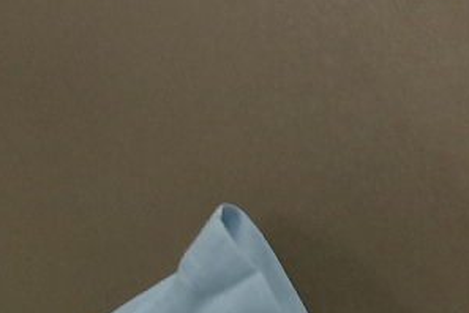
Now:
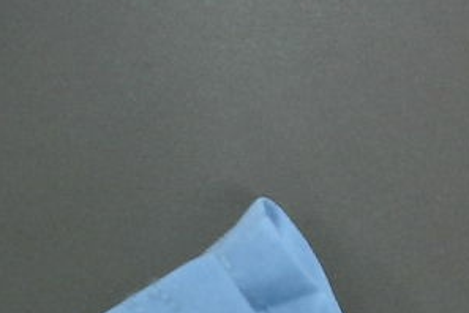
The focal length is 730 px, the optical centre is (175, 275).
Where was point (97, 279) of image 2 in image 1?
[92, 242]
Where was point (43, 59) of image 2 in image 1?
[40, 88]
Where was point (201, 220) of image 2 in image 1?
[163, 187]
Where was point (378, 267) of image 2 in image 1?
[302, 203]
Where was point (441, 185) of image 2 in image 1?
[348, 131]
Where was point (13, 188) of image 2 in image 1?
[28, 185]
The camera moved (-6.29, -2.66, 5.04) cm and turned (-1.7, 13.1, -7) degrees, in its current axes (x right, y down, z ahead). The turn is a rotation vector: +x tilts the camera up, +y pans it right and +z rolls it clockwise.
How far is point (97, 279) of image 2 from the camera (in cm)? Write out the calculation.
In image 1: (92, 242)
Lens distortion: small
Without the rotation = (92, 242) rotated by (1.7, -13.1, 7) degrees = (-78, 197)
Shift in x = -78 - 97 = -175 px
Pixels from centre = -78 - 175 = -253 px
Depth = (focal length × move right - pixels from centre × move ahead) / shift = (730 × (-6.29) - (-253) × 5.04) / (-175) = (-4591.7 - (-1275.12)) / (-175) = -3316.58 / (-175) = 19.0 cm
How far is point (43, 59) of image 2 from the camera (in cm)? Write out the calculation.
In image 1: (40, 88)
Lens distortion: small
Without the rotation = (40, 88) rotated by (1.7, -13.1, 7) degrees = (-117, 24)
Shift in x = -117 - 43 = -160 px
Pixels from centre = -117 - 175 = -292 px
Depth = (focal length × move right - pixels from centre × move ahead) / shift = (730 × (-6.29) - (-292) × 5.04) / (-160) = (-4591.7 - (-1471.68)) / (-160) = -3120.02 / (-160) = 19.5 cm
